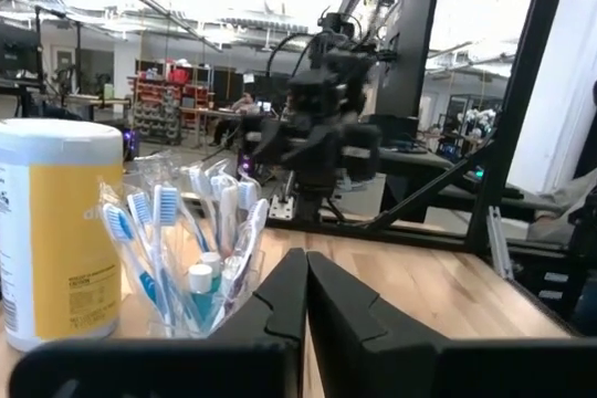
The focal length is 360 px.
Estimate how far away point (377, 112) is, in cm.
146.6
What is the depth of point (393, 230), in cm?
84.2
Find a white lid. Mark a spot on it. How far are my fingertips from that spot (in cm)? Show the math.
Where the fingertips would meet: pixel (306, 265), depth ~ 11.0 cm
White lid: pixel (199, 271), depth ~ 36.0 cm
Ahead = object depth - fingertip depth = 36.0 - 11.0 = 25.0 cm
Right of the fingertips ~ -8.4 cm
Down from the fingertips ~ 5.0 cm
Total distance = sqrt(ahead**2 + right**2 + down**2) = sqrt(25.0**2 + (-8.4)**2 + 5.0**2) = 26.8 cm
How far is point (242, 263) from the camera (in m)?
0.338
